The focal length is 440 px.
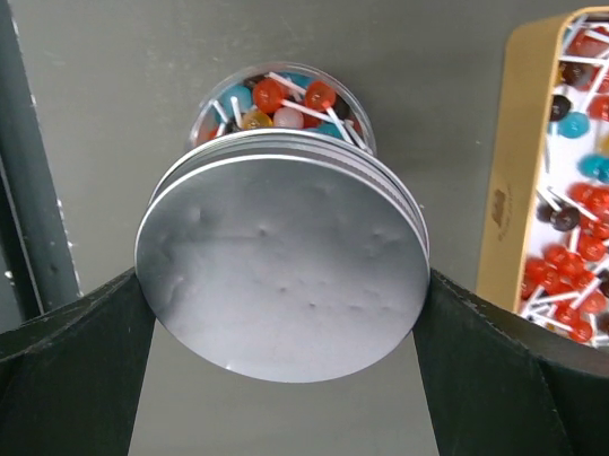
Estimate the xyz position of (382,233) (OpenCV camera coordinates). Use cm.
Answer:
(1.9, 0.1, 11.1)

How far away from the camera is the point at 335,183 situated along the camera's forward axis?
0.105m

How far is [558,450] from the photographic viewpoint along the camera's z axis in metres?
0.069

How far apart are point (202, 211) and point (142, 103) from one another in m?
0.154

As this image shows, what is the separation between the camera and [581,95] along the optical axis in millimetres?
227

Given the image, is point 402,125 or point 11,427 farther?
point 402,125

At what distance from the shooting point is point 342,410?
302 millimetres

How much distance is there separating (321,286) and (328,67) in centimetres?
14.9

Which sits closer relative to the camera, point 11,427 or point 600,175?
point 11,427

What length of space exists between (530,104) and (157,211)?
174 mm

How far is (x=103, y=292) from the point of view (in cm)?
11.2

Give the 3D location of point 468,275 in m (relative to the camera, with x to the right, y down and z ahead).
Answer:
(0.099, 0.029, 0.269)

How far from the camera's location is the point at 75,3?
219mm

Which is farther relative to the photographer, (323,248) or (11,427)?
(323,248)

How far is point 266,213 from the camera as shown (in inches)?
4.30

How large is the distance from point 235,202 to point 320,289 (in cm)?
3.3

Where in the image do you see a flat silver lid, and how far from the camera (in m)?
(273, 246), 0.114 m

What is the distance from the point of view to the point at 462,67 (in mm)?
230
